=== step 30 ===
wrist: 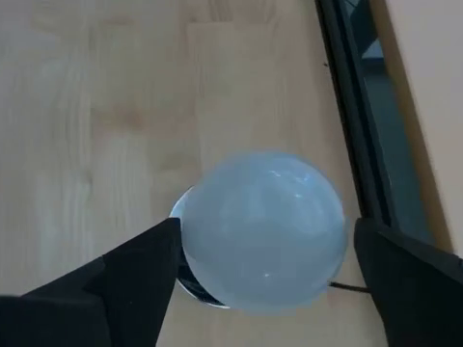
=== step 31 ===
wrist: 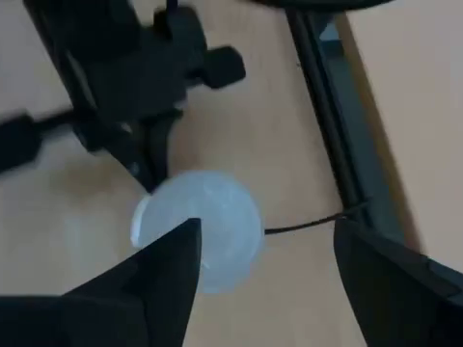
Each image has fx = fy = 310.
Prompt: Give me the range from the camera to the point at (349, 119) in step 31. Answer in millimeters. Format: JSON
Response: {"value_mm": 307}

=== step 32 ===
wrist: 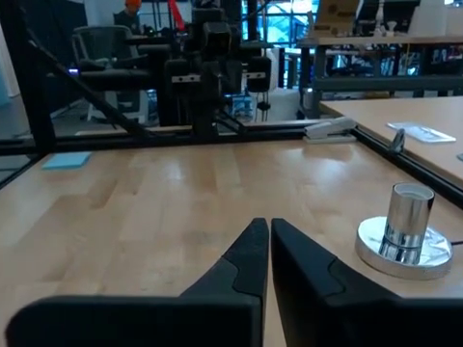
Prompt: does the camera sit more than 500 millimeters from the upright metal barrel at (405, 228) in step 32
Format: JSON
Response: {"value": false}

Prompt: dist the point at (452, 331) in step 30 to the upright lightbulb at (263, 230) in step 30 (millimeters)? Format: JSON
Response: {"value_mm": 57}

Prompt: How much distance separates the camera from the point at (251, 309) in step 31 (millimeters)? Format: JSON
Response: {"value_mm": 269}

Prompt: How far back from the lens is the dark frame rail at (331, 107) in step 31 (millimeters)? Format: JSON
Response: {"value_mm": 306}

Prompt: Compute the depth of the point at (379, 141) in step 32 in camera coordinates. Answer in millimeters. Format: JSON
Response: {"value_mm": 645}

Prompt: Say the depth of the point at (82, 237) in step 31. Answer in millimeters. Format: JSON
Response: {"value_mm": 255}

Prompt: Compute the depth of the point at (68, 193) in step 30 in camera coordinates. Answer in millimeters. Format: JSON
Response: {"value_mm": 233}

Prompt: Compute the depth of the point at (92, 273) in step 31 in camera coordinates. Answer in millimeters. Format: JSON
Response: {"value_mm": 252}

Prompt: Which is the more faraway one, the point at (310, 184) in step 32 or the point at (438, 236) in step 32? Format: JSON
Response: {"value": "point at (310, 184) in step 32"}

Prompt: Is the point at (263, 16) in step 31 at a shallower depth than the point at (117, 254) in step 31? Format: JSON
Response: {"value": false}

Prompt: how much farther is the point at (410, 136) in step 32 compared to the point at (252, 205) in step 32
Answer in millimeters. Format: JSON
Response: {"value_mm": 256}

